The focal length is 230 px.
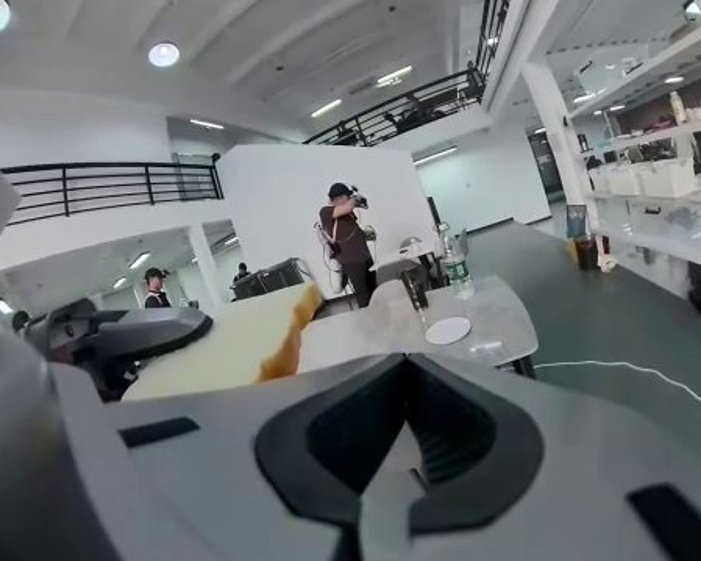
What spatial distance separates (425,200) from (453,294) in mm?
2679

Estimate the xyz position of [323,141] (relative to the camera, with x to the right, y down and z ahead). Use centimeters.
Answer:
(-73.8, -320.8, 500.9)

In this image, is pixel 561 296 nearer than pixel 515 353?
No

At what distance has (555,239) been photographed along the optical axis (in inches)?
105.52

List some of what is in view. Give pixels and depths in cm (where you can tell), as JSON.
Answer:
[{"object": "plate", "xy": [447, 332], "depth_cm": 71.4}, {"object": "bread", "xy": [233, 341]}]

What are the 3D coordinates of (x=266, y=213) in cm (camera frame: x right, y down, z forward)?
(-156.8, -117.8, 420.5)

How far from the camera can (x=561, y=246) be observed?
2.394 meters

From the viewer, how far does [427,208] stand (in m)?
3.265

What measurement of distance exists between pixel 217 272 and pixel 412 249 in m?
3.848

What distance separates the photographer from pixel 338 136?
15.717ft

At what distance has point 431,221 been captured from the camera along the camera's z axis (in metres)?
3.289

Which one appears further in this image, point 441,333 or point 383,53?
point 383,53

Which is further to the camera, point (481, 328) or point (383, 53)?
point (383, 53)

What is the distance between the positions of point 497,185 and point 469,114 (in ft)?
5.635

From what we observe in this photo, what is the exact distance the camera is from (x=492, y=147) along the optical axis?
13.471ft

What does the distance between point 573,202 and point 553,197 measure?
328.8cm

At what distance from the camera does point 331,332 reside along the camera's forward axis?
1159 millimetres

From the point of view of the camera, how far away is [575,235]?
166.5 cm
